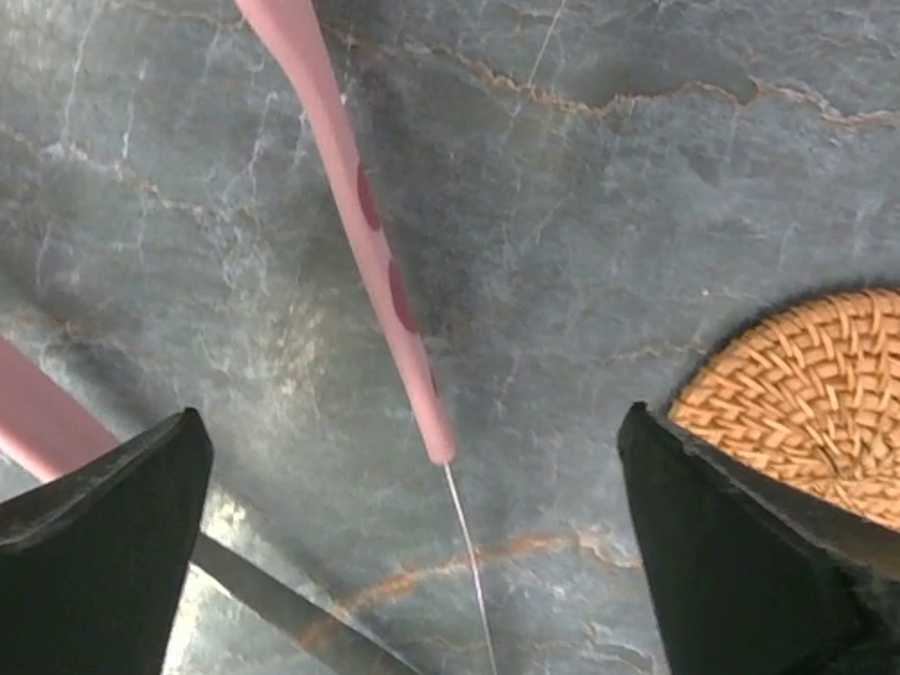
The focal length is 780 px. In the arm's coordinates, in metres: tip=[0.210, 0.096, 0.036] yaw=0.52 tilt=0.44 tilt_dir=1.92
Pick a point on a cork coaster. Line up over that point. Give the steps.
Cork coaster: pixel (861, 395)
Where the gripper would land: (406, 370)
Gap right in the picture: about 0.111 m
Gap up in the picture: about -0.014 m
Picture right, in the arm's axes = (cos(yaw), sin(yaw)) = (cos(0.52), sin(0.52)) = (0.868, 0.497)
Picture up, in the arm's axes = (-sin(yaw), cos(yaw)) = (-0.497, 0.868)
Move = gap right * picture right + gap up * picture up = 0.111 * (0.868, 0.497) + (-0.014) * (-0.497, 0.868) = (0.103, 0.043) m
Goal = tip + move = (0.210, 0.096) + (0.103, 0.043) = (0.313, 0.139) m
Length of the move = sqrt(0.103^2 + 0.043^2) = 0.112 m
Lined up before moving (within 0.02 m)? 0.112 >= 0.02, so no
